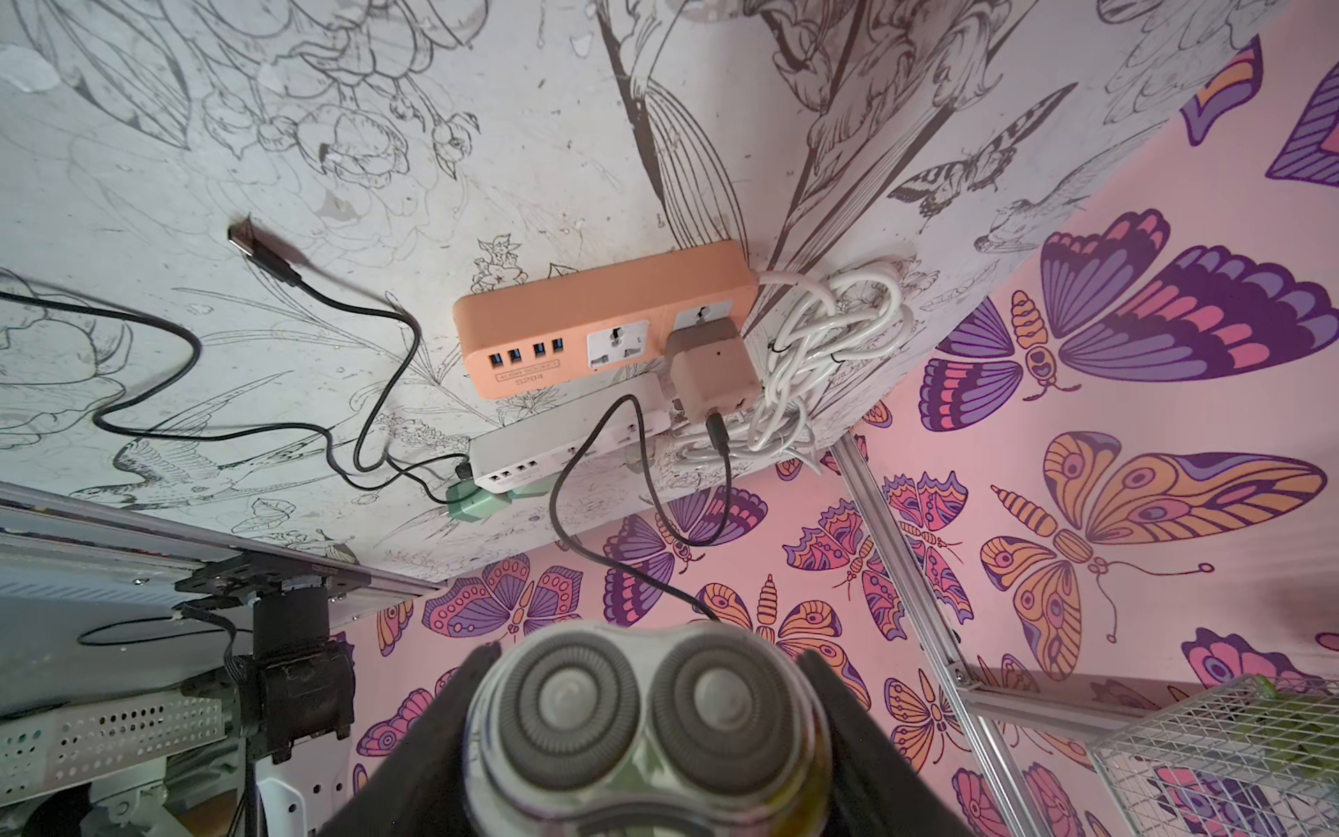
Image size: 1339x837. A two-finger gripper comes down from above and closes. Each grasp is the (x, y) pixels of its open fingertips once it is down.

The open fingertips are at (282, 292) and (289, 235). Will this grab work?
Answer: No

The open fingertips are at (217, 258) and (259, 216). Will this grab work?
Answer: Yes

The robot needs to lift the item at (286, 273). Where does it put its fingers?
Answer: [[254, 283], [317, 248]]

